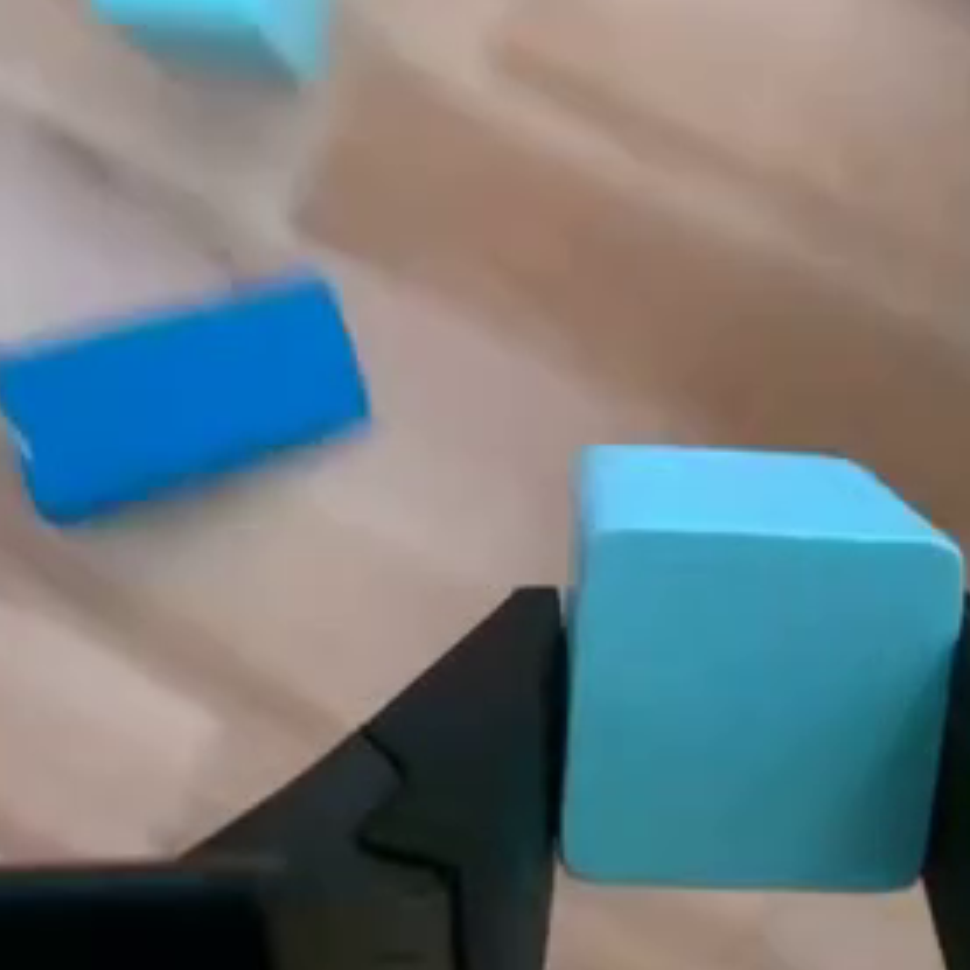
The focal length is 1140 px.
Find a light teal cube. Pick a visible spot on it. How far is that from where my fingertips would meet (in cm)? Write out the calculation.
Where the fingertips would meet: at (728, 626), depth ≈ 10.9 cm
Light teal cube: at (772, 586), depth ≈ 8.6 cm
Forward = object depth − fingertip depth = 8.6 − 10.9 = -2.3 cm
Right of the fingertips ≈ 0.1 cm
Down from the fingertips ≈ -0.7 cm
Straight-line distance = √(forward² + right² + down²) = √((-2.3)² + 0.1² + (-0.7)²) = 2.4 cm
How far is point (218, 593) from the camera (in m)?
0.220
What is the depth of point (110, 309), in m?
0.224
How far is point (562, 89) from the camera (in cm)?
22.0
